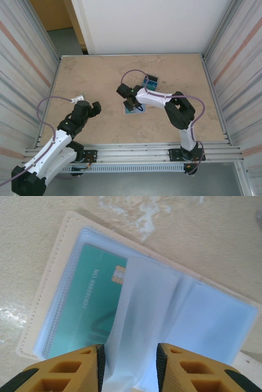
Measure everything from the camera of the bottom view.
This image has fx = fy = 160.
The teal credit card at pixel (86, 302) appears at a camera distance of 0.111 metres.
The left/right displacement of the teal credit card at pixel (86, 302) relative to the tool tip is 0.031 metres to the left.
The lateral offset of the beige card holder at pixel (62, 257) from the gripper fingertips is 0.047 metres to the left.
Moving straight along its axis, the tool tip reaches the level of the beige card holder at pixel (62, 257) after 0.039 metres.
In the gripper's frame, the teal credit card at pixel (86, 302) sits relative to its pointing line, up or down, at 0.017 metres up.
